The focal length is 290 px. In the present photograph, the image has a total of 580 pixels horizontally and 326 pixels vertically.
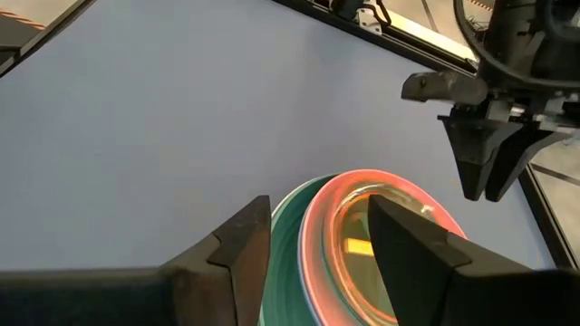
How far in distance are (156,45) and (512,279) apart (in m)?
0.42

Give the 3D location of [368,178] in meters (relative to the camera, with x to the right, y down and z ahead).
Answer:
(0.081, 0.016, 0.303)

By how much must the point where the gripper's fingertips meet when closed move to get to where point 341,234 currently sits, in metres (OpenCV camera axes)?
(0.036, 0.047, 0.160)

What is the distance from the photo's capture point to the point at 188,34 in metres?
0.41

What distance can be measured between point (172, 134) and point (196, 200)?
8.2 centimetres

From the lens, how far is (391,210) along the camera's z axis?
88 mm

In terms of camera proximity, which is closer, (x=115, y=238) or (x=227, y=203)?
(x=115, y=238)

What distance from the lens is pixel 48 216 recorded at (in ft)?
0.77

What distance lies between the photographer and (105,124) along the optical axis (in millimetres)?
294

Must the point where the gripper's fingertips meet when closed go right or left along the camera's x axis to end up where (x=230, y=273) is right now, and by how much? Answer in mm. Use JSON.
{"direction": "left", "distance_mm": 22}

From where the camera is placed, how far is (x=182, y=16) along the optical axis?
42.3 cm

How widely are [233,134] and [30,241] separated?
202 millimetres

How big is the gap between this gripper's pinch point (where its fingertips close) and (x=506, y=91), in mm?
178

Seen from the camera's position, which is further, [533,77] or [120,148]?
[120,148]

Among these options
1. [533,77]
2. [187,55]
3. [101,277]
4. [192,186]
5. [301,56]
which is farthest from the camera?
[301,56]

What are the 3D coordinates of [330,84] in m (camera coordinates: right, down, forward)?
(0.063, -0.123, 0.461)

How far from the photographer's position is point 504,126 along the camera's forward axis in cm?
20.7

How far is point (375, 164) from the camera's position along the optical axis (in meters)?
0.40

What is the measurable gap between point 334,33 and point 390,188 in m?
0.36

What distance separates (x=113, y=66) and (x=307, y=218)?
0.28m

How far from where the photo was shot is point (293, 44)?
1.588ft

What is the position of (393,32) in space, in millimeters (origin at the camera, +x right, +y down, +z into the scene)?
(221, -279, 623)

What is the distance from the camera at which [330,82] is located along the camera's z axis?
1.521 ft

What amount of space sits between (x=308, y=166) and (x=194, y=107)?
0.15 metres

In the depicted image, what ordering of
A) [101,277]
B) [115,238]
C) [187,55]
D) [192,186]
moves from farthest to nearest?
[187,55] → [192,186] → [115,238] → [101,277]

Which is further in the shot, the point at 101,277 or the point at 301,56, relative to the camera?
the point at 301,56

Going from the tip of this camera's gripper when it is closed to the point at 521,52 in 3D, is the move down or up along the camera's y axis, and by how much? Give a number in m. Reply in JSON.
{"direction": "up", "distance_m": 0.095}
